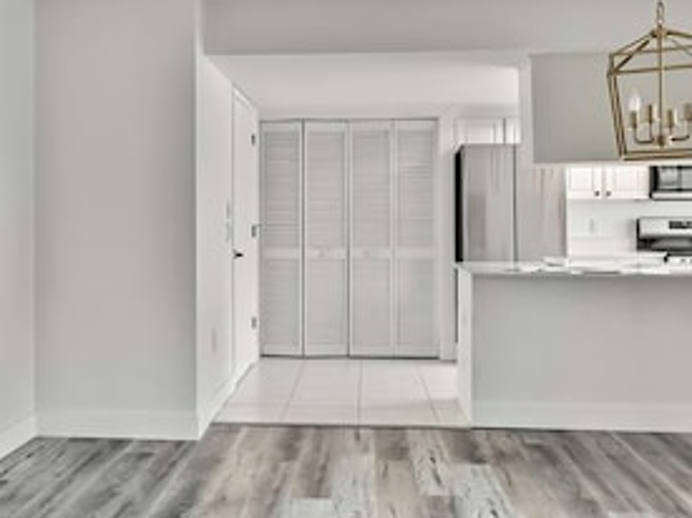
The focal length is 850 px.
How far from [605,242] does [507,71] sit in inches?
96.1

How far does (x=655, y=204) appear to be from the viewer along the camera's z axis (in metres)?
7.10

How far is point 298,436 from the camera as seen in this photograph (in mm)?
4577

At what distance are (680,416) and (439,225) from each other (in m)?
2.86

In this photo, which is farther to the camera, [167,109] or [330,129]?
[330,129]

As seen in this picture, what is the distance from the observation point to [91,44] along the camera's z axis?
439cm

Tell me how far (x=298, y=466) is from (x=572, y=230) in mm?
3917

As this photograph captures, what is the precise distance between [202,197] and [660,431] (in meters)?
2.76

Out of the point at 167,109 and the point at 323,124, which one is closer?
the point at 167,109

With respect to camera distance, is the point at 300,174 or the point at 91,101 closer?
the point at 91,101

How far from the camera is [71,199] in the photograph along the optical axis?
4423 mm

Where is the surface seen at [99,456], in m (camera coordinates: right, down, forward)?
(-1.20, 0.95, 4.10)

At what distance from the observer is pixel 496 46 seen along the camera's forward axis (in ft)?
15.0

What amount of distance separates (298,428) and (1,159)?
6.99ft

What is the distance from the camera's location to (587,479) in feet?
12.7

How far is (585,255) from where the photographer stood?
7083mm

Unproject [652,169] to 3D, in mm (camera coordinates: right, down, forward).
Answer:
(2343, -699, 6674)

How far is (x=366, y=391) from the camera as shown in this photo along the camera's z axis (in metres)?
5.83

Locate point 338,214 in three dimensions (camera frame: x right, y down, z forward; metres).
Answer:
(-0.08, -0.38, 7.25)

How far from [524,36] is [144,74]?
2042 mm

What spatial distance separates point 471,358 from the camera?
4.81m
